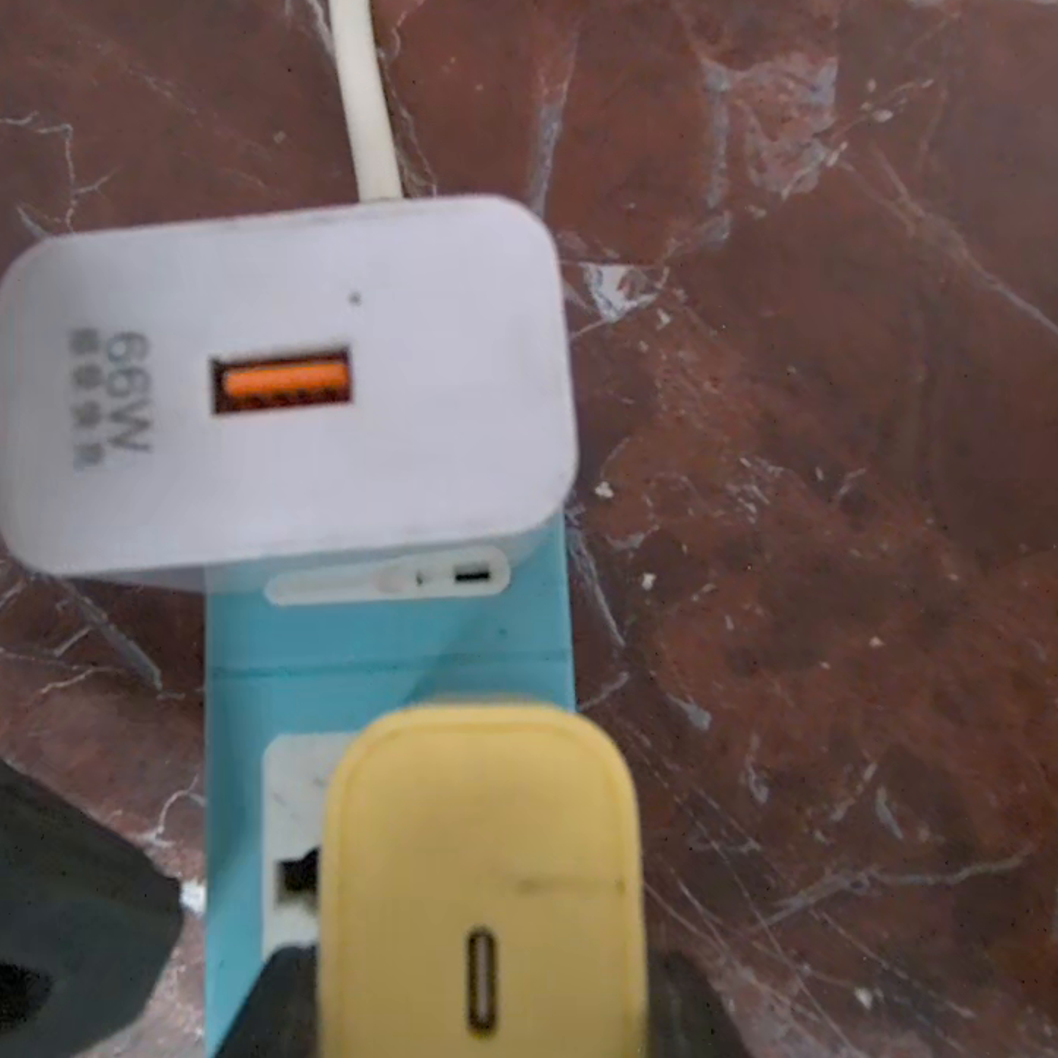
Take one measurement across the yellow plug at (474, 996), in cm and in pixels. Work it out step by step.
True span ~ 2.7 cm
Opposite edges: (318, 996), (644, 996)
Apparent span = 644 - 318 = 326 px
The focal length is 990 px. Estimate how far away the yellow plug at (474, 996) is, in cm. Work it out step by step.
Depth = focal length * true span / apparent span = 990 * 2.7 / 326 = 8.2 cm
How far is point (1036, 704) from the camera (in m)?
0.16
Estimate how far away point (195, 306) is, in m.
0.09
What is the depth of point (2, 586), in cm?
16.6
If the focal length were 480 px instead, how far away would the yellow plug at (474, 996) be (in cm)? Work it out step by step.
Depth = focal length * true span / apparent span = 480 * 2.7 / 326 = 4.0 cm
